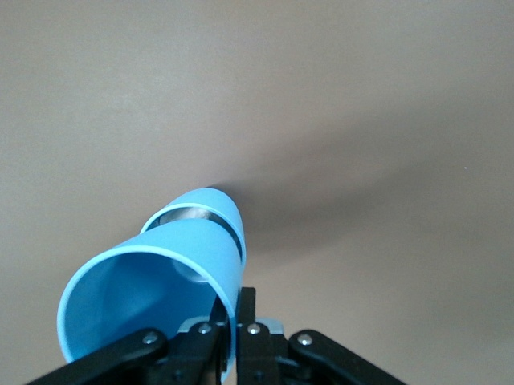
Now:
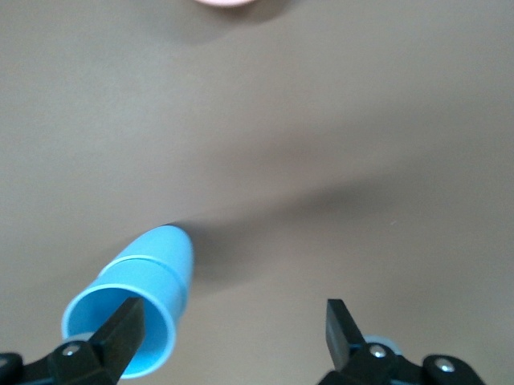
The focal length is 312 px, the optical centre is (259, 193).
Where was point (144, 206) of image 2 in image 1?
[180, 167]
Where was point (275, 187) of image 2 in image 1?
[326, 134]
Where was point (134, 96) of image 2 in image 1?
[162, 38]
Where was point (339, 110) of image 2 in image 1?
[396, 37]
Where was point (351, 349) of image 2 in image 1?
on the gripper
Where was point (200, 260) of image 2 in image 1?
[245, 226]
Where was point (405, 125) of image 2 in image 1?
[474, 49]
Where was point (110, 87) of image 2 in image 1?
[135, 30]
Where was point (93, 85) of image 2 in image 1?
[116, 29]
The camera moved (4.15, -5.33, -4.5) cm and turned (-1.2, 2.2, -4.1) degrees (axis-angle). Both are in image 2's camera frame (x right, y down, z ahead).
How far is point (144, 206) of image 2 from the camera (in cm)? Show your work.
Same point in image 1: (180, 167)
Lens distortion: small
With the camera's turn undone = (180, 167) rotated by (1.2, -2.2, 4.1) degrees = (169, 154)
Disparity in y = 154 - 206 = -52 px
Pixels from centre = 154 - 193 = -39 px
Depth = (focal length * move down - pixels from centre * move ahead) / disparity = (312 * (-5.33) - (-39) * (-4.5)) / (-52) = (-1662.96 - 175.5) / (-52) = -1838.46 / (-52) = 35.4 cm
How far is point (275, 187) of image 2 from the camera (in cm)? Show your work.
Same point in image 1: (326, 134)
Lens distortion: small
With the camera's turn undone = (326, 134) rotated by (1.2, -2.2, 4.1) degrees = (318, 132)
Disparity in y = 132 - 187 = -55 px
Pixels from centre = 132 - 193 = -61 px
Depth = (focal length * move down - pixels from centre * move ahead) / disparity = (312 * (-5.33) - (-61) * (-4.5)) / (-55) = (-1662.96 - 274.5) / (-55) = -1937.46 / (-55) = 35.2 cm
